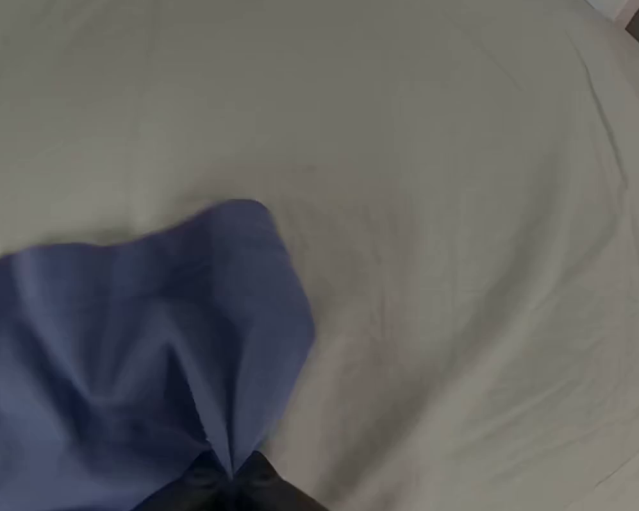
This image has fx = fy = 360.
Which is further into the scene, the point at (541, 370) or the point at (407, 94)? -> The point at (407, 94)
Which is further into the scene, the point at (395, 29) or the point at (90, 229)? -> The point at (395, 29)
Which is further into the scene, the point at (343, 331) or the point at (430, 168)? -> The point at (430, 168)
dist the point at (541, 370) to the point at (395, 29)? -> 19.9 centimetres
How far from the camera would you say the point at (506, 467) is? -> 12.1 centimetres
Distance of the point at (407, 94) relative to the point at (506, 467)? -> 17.3 centimetres
